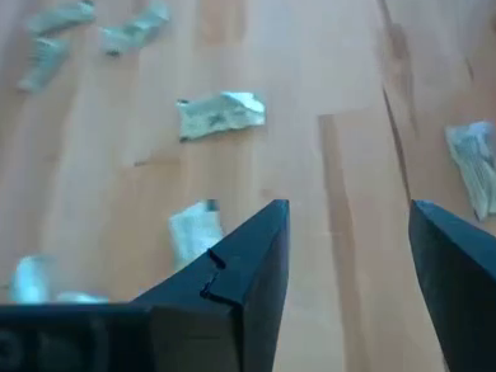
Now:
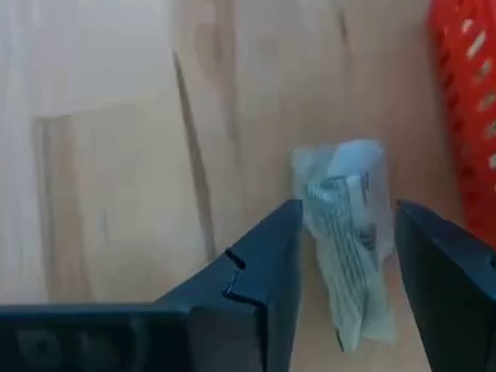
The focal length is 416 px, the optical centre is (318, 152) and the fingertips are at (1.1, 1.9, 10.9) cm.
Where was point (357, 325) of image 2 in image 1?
[485, 205]
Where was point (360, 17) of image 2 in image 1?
[480, 66]
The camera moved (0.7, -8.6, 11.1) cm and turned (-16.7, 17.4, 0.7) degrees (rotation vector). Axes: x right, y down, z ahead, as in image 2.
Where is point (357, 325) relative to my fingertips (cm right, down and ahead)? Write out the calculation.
Match in image 1: (485, 205)
Lens distortion: small
Corrected for the turn = (485, 205) rotated by (16.7, -17.4, -0.7) degrees = (350, 81)
Disparity in y = 81 - 325 = -244 px
Pixels from centre = 81 - 152 = -71 px
Depth = (focal length * move down - pixels from centre * move ahead) / disparity = (416 * (-8.6) - (-71) * 11.1) / (-244) = (-3577.6 - (-788.1)) / (-244) = -2789.5 / (-244) = 11.4 cm
Right of the camera = (x - centre x) * depth / focal length = (357 - 318) * 11.4 / 416 = 1.1 cm
Down from the camera = (y - centre y) * depth / focal length = (325 - 152) * 11.4 / 416 = 4.7 cm
From the fingertips = (right, down, depth) - fingertips = (1.1, 4.7, 11.4) - (1.1, 1.9, 10.9) = (0.0, 2.8, 0.5) cm
Is that point where the fingertips would close? no
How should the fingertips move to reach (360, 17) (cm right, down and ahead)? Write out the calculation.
Match in image 1: (480, 66)
Lens distortion: small
Corrected for the turn = (480, 66) rotated by (16.7, -17.4, -0.7) degrees = (353, -63)
Disparity in y = -63 - 17 = -80 px
Pixels from centre = -63 - 152 = -215 px
Depth = (focal length * move down - pixels from centre * move ahead) / disparity = (416 * (-8.6) - (-215) * 11.1) / (-80) = (-3577.6 - (-2386.5)) / (-80) = -1191.1 / (-80) = 14.9 cm
Right of the camera = (x - centre x) * depth / focal length = (360 - 318) * 14.9 / 416 = 1.5 cm
Down from the camera = (y - centre y) * depth / focal length = (17 - 152) * 14.9 / 416 = -4.8 cm
From the fingertips = (right, down, depth) - fingertips = (1.5, -4.8, 14.9) - (1.1, 1.9, 10.9) = (0.4, -6.7, 4.0) cm
Is that point where the fingertips would close? no
